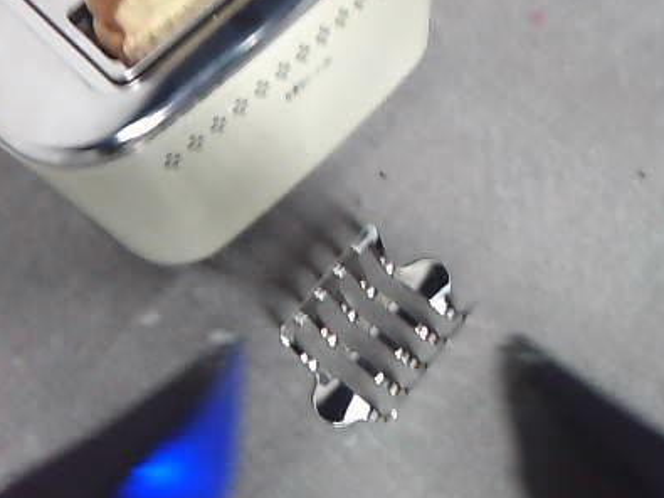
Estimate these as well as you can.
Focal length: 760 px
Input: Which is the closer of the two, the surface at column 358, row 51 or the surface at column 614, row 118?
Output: The surface at column 358, row 51.
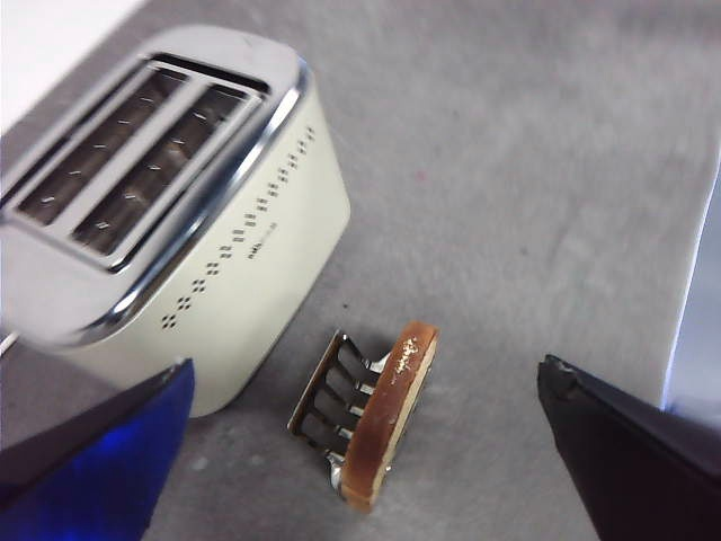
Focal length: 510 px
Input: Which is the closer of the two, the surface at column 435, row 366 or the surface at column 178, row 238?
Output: The surface at column 178, row 238.
